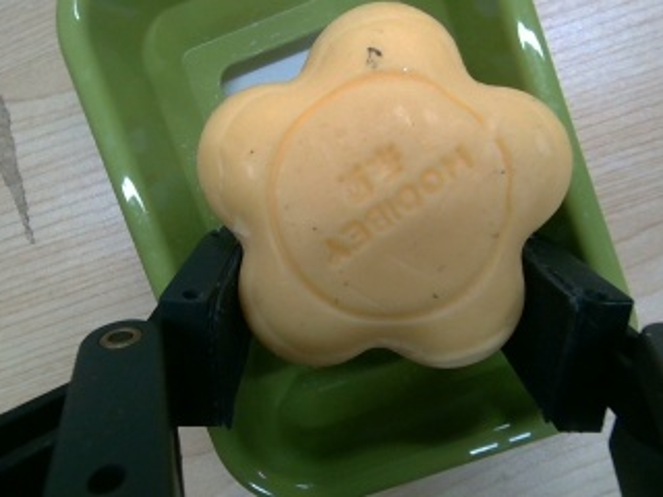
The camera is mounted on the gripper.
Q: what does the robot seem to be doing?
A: it seems to be picking up a soap from a dish or placing it there.
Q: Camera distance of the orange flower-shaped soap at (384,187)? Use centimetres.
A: 6.4
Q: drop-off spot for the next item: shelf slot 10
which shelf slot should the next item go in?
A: slot 10
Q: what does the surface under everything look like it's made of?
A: it looks like light wood or a wood-grain laminate.
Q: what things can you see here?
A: flower-shaped soap, green dish, black gripper, wooden surface
